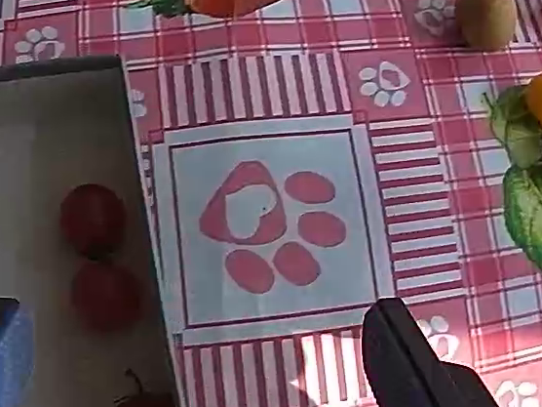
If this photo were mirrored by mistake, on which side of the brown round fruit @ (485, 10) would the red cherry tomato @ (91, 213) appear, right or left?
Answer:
Right.
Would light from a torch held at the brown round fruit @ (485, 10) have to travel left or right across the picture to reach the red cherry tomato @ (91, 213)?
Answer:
Left.
